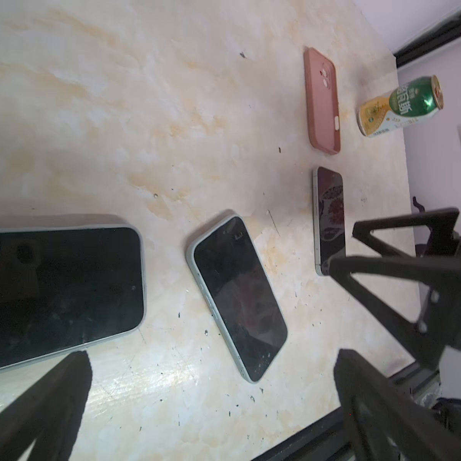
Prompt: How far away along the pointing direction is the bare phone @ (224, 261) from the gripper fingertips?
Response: About 14.1cm.

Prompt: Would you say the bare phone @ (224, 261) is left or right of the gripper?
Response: That's right.

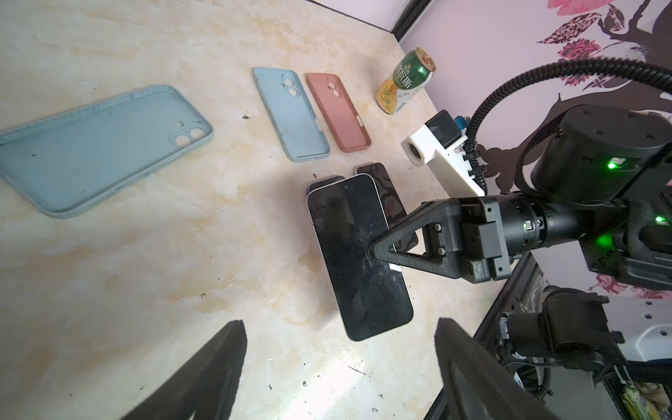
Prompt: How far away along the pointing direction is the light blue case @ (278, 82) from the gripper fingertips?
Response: About 34.2cm.

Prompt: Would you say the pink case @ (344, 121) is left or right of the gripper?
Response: That's right.

